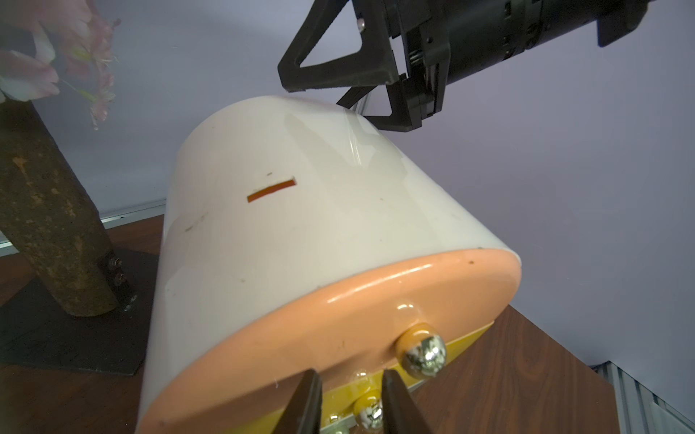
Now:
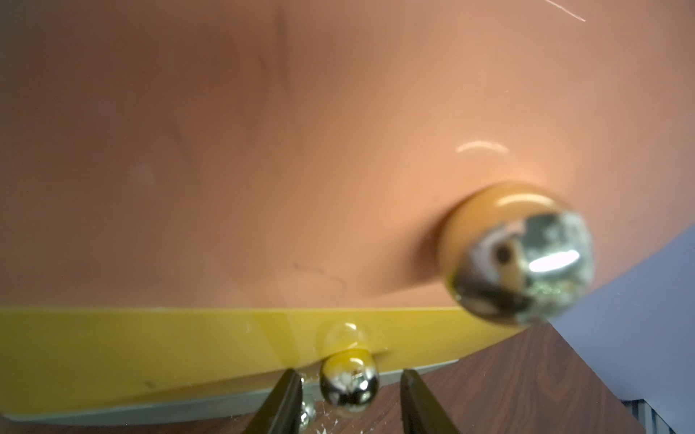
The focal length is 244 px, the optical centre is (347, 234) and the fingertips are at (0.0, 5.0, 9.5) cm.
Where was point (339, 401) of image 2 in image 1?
[368, 426]
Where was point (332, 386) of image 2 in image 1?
[361, 417]
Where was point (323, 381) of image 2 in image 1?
[356, 414]
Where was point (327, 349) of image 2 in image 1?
[354, 396]
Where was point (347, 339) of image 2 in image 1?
[364, 386]
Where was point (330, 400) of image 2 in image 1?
[363, 426]
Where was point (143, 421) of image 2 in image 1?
out of view
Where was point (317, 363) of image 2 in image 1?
[350, 406]
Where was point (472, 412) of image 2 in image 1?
[466, 407]
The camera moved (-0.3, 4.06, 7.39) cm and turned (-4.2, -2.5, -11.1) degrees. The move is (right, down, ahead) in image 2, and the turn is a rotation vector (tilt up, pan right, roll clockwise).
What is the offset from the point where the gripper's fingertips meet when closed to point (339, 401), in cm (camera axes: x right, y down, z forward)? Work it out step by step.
In image 1: (368, 426)
Lens distortion: small, but non-square pixels can throw off triangulation
Depth ≈ 9.3 cm
Right of the camera ≈ -0.3 cm
Down from the camera ≈ 5.9 cm
From the fingertips = (right, down, depth) − fingertips = (-0.3, 5.9, 9.3) − (0.0, 5.0, 9.5) = (-0.3, 0.9, -0.2) cm
Between the fingers? yes
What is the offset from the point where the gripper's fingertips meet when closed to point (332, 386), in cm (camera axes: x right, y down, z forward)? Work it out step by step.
In image 1: (361, 417)
Lens distortion: small
Without the rotation = (361, 417) rotated by (4.2, 2.5, 11.1) degrees = (339, 391)
Parallax in x = 339 − 332 = 7 px, too small to triangulate
Depth ≈ 9.3 cm
Right of the camera ≈ -0.6 cm
Down from the camera ≈ 5.4 cm
From the fingertips = (right, down, depth) − fingertips = (-0.6, 5.4, 9.3) − (0.0, 5.0, 9.5) = (-0.6, 0.4, -0.2) cm
Between the fingers? yes
